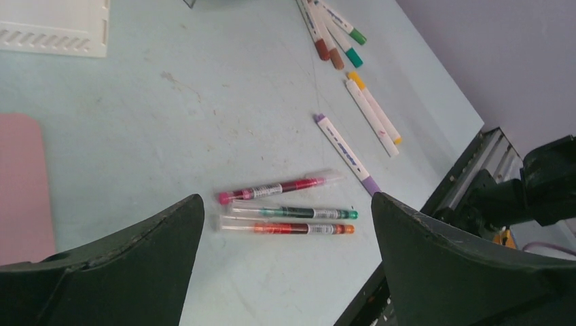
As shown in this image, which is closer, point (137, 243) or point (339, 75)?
point (137, 243)

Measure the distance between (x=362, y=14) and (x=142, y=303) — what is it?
0.580 metres

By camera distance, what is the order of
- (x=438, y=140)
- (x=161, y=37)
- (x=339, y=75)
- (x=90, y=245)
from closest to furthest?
(x=90, y=245) → (x=161, y=37) → (x=339, y=75) → (x=438, y=140)

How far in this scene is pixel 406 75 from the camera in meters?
0.530

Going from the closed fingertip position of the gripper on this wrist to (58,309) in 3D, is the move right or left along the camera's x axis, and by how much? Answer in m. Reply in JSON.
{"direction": "left", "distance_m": 0.045}

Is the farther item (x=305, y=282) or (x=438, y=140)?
(x=438, y=140)

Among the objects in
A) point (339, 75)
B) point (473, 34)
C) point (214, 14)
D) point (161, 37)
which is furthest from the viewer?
point (473, 34)

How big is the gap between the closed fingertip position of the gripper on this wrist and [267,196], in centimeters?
12.2

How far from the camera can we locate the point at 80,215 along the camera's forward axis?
188mm

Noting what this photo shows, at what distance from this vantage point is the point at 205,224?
9.02 inches

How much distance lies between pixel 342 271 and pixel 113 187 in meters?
0.210

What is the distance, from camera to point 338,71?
417 millimetres

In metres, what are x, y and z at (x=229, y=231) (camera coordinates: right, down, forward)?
(-0.049, 0.055, 0.237)

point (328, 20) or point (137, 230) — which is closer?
point (137, 230)

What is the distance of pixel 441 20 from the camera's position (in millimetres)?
658

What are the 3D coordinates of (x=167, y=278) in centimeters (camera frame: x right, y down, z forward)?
(-4.4, 4.2, 10.6)

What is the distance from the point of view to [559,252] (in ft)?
1.701

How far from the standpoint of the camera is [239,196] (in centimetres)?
24.8

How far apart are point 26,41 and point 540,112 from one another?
821 millimetres

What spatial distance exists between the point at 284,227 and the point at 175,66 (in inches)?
7.16

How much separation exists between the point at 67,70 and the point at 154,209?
0.127 meters

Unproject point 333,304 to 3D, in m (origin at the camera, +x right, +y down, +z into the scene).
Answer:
(0.039, 0.126, 0.260)

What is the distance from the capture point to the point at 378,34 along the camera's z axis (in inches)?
21.19

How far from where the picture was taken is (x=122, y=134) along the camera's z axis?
8.80 inches

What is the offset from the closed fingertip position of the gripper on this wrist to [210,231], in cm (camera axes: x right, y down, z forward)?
(-6.1, 3.5, 7.9)

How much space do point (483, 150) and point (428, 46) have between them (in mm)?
259

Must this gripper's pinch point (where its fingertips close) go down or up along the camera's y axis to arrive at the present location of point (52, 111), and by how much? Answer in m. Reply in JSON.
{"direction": "up", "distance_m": 0.055}
